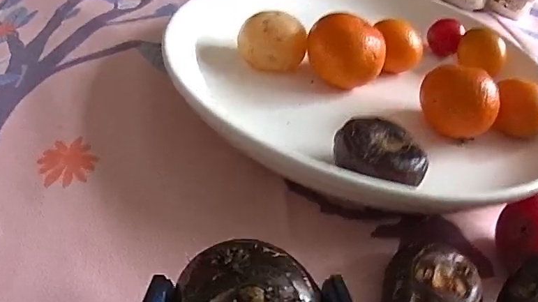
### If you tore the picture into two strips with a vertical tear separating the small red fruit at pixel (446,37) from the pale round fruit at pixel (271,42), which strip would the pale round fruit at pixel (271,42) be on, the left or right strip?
left

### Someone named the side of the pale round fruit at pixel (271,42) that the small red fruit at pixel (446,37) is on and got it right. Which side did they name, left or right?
right

